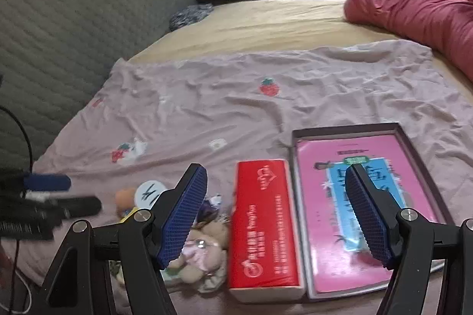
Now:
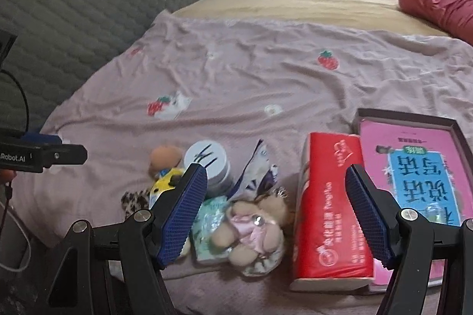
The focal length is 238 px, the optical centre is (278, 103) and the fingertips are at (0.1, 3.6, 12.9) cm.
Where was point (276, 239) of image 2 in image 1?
[217, 258]
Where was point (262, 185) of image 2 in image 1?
[200, 213]
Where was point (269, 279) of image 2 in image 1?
[223, 294]
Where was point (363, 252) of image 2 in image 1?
[285, 264]
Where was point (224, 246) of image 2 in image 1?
[176, 268]
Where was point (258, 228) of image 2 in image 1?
[202, 250]
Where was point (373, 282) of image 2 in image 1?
[309, 290]
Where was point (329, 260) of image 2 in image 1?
[254, 272]
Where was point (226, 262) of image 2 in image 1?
[182, 282]
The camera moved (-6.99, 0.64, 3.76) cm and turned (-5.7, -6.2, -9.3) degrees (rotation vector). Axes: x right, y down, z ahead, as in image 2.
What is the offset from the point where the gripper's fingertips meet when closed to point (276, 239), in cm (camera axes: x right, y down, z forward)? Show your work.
Match in image 1: (217, 258)
Lens distortion: too large to triangulate
Estimated depth ≈ 21.8 cm
Right of the camera ≈ -0.2 cm
Down from the camera ≈ 14.2 cm
From the fingertips = (right, down, depth) - fingertips = (-0.2, 14.2, 21.8) - (0.1, 3.6, 12.9) = (-0.3, 10.6, 8.9) cm
Between the fingers? no
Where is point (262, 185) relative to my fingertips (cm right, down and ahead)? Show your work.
Match in image 1: (200, 213)
Lens distortion: too large to triangulate
Estimated depth ≈ 25.0 cm
Right of the camera ≈ -1.7 cm
Down from the camera ≈ 9.0 cm
From the fingertips = (right, down, depth) - fingertips = (-1.7, 9.0, 25.0) - (0.1, 3.6, 12.9) = (-1.8, 5.4, 12.1) cm
Between the fingers? no
